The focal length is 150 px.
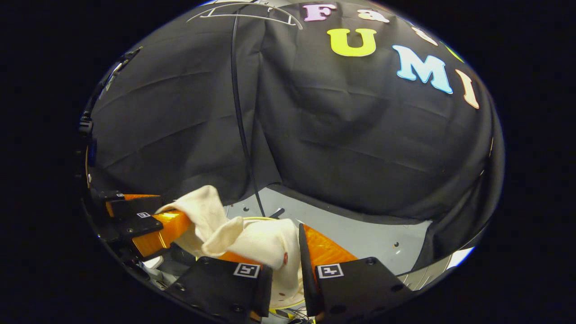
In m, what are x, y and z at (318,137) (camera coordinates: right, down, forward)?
(0.158, -0.175, 0.756)

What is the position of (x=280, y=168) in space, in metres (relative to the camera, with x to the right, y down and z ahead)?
(-0.060, 0.028, 0.982)

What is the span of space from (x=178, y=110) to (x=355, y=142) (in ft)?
3.17

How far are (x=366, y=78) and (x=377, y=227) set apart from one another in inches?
37.07

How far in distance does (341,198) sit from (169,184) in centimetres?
115.4

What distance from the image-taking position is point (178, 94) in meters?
0.49

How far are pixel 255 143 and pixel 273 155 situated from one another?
15.0 cm

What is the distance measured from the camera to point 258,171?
104.9 cm

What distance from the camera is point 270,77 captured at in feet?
2.32

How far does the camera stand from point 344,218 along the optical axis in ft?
2.62

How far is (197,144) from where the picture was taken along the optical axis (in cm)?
71.6

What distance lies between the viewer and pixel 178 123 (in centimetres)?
57.9

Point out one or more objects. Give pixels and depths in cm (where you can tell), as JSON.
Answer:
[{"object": "bare white wire hanger", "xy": [245, 11]}, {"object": "grey floor", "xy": [369, 238], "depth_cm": 62.8}, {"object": "garment", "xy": [252, 241]}]

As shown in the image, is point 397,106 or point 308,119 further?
point 308,119

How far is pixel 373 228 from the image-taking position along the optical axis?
681mm

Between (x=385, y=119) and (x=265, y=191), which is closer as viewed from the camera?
(x=385, y=119)

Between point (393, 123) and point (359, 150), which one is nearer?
point (393, 123)

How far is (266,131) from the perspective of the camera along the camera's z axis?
0.88 meters
